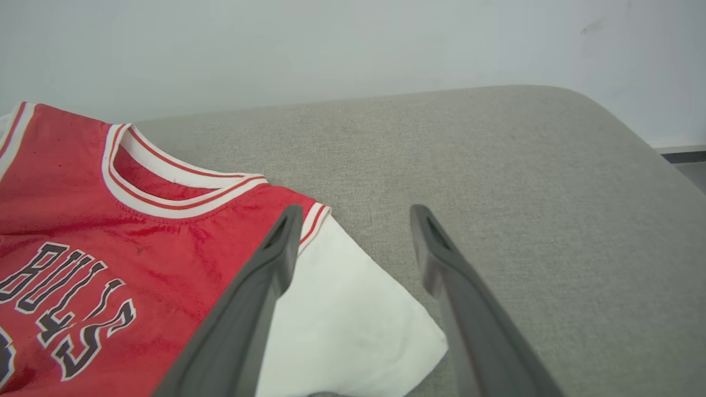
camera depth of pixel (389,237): 22 centimeters.
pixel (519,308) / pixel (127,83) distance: 74 centimeters.
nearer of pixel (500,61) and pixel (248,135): Pixel (248,135).
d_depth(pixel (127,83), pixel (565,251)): 34 centimeters.
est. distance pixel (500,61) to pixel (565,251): 45 centimeters.
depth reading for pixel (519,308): 18 centimeters.
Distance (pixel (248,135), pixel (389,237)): 23 centimeters.
